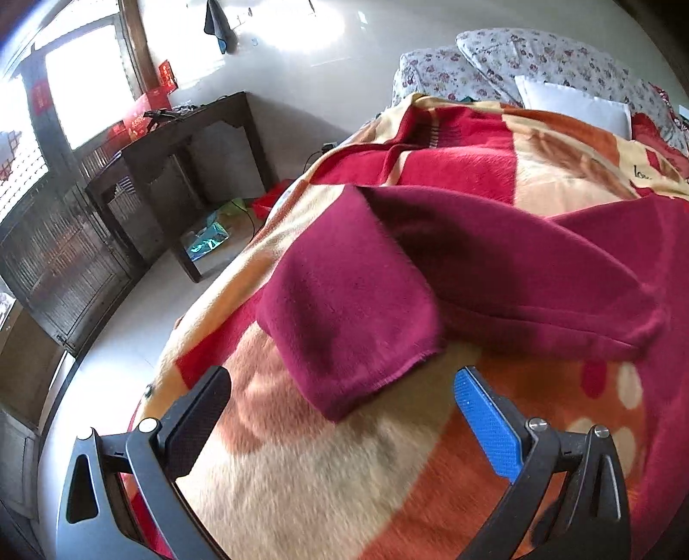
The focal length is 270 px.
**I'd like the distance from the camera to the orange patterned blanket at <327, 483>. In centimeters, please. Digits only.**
10.2

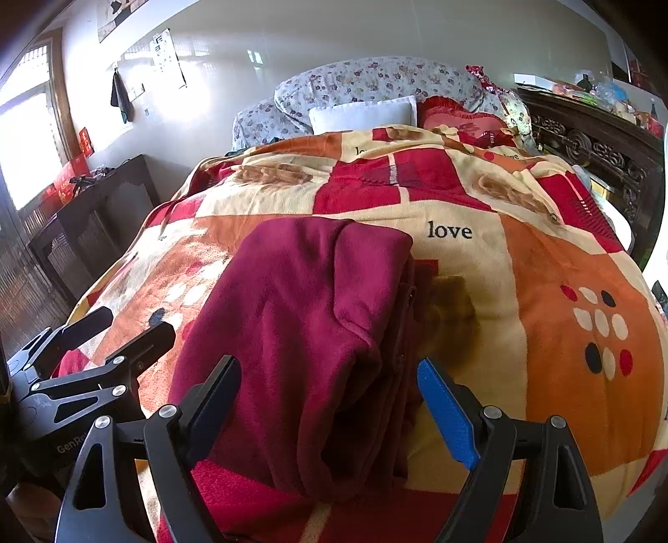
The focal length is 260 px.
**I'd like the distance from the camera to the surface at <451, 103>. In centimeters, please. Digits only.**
73.1

